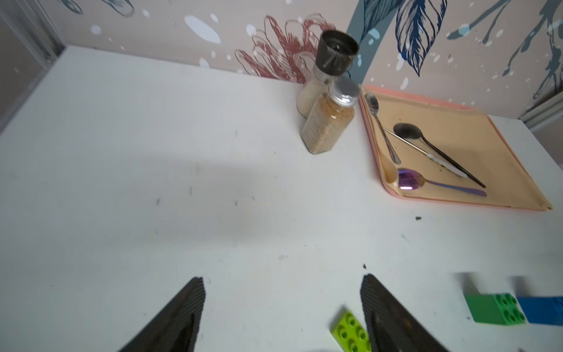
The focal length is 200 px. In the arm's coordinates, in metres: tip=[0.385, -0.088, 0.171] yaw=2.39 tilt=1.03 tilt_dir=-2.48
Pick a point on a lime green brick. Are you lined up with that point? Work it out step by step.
Lime green brick: pixel (350, 331)
Spot straight below the gripper: (246, 293)
Error right in the image ~ 0.120 m
Error up in the image ~ -0.037 m
Image right, in the arm's axes = (cos(yaw), sin(yaw)) = (cos(2.39), sin(2.39)) = (-0.731, 0.683)
Image up, in the arm's axes = (-sin(yaw), cos(yaw)) = (-0.683, -0.731)
Move = error right * image right + error up * image up = 0.120 * (-0.731, 0.683) + (-0.037) * (-0.683, -0.731) = (-0.062, 0.109) m
Goal = tip + move = (0.385, -0.088) + (-0.062, 0.109) = (0.323, 0.021) m
Length of the move = sqrt((-0.062)**2 + 0.109**2) = 0.125 m
Lined up (within 0.02 m)? 0.125 >= 0.02, so no
